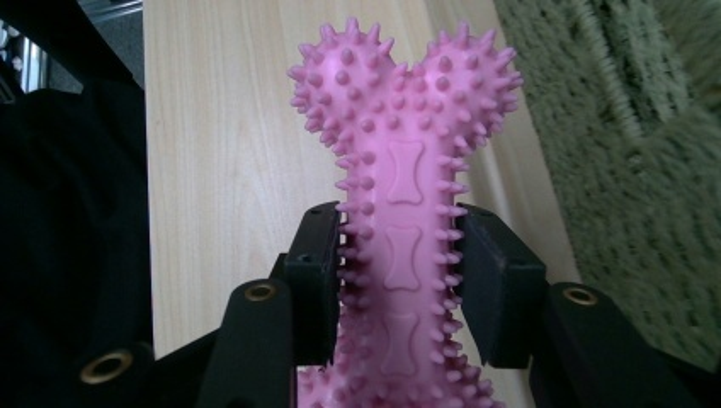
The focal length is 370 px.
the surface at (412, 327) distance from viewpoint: 7 cm
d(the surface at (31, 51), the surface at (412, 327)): 177 cm
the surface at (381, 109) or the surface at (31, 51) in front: The surface at (381, 109)
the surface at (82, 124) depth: 34 cm
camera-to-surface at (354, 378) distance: 7 cm
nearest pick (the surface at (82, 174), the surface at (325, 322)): The surface at (325, 322)
